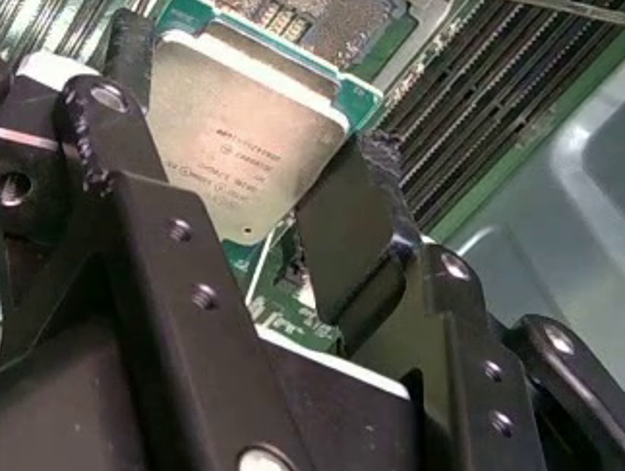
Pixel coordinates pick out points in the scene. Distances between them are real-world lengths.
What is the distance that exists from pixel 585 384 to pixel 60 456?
7.9 centimetres

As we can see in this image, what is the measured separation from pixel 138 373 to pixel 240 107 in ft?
0.27

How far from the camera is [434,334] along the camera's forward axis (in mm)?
108

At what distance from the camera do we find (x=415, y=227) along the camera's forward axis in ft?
0.44

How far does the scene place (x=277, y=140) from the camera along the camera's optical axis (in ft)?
0.50

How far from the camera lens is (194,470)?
0.205 ft

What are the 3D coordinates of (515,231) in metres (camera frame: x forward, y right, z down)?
(0.245, 0.060, -0.002)

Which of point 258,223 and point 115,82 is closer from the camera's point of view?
point 115,82

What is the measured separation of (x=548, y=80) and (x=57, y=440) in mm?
202

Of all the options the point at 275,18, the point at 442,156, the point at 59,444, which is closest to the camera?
the point at 59,444

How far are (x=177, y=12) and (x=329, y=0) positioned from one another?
0.08 meters

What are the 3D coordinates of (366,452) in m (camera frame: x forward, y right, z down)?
(0.086, 0.005, 0.023)

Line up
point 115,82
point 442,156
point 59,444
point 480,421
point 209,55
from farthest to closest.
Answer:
point 442,156, point 209,55, point 115,82, point 480,421, point 59,444

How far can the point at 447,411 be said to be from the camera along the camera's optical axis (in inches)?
3.65

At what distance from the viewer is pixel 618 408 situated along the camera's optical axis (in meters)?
0.12

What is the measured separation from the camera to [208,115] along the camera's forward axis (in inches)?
5.76

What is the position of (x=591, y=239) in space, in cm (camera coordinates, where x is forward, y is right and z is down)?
(22.1, 7.4, 0.0)

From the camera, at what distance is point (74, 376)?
70mm

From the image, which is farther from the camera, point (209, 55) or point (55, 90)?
point (209, 55)

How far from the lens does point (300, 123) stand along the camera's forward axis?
0.492 feet

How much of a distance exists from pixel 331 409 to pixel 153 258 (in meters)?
0.03

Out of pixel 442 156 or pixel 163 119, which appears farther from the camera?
pixel 442 156

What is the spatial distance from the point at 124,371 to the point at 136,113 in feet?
0.15
